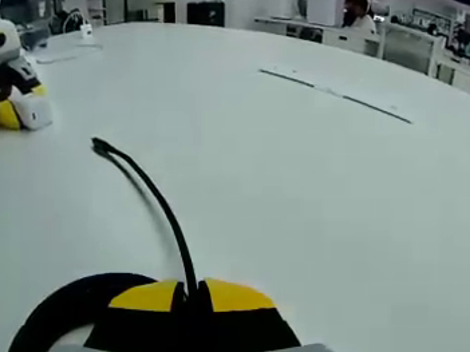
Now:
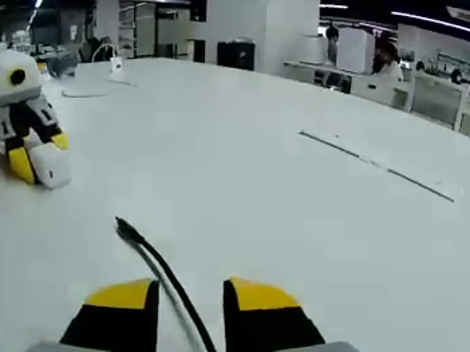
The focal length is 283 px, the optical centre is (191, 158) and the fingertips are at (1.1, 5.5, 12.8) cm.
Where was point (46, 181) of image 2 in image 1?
[30, 124]
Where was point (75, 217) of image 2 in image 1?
[59, 152]
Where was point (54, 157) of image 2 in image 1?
[35, 101]
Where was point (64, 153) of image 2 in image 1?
[45, 98]
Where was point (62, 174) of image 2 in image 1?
[44, 116]
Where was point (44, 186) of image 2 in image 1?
[29, 129]
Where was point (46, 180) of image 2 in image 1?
[29, 122]
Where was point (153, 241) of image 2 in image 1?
[124, 150]
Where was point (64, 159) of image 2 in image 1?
[45, 103]
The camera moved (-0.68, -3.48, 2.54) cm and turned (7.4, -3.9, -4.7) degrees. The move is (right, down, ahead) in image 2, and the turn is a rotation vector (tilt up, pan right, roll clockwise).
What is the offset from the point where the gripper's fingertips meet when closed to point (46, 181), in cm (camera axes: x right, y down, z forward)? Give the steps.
Match in image 1: (30, 124)
Lens distortion: too large to triangulate
Depth ≈ 27.8 cm
Right of the camera ≈ -15.7 cm
Down from the camera ≈ 2.4 cm
Offset = (right, down, depth) − fingertips = (-15.7, 2.4, 27.8) − (1.1, 5.5, 12.8) = (-16.8, -3.1, 15.0) cm
If I closed now, would that point be between the fingertips? no
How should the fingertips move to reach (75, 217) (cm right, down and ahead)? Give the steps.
Match in image 1: (59, 152)
Lens distortion: too large to triangulate
Depth ≈ 23.4 cm
Right of the camera ≈ -10.3 cm
Down from the camera ≈ 5.2 cm
Offset = (right, down, depth) − fingertips = (-10.3, 5.2, 23.4) − (1.1, 5.5, 12.8) = (-11.4, -0.3, 10.6) cm
If I closed now, would that point be between the fingertips? no
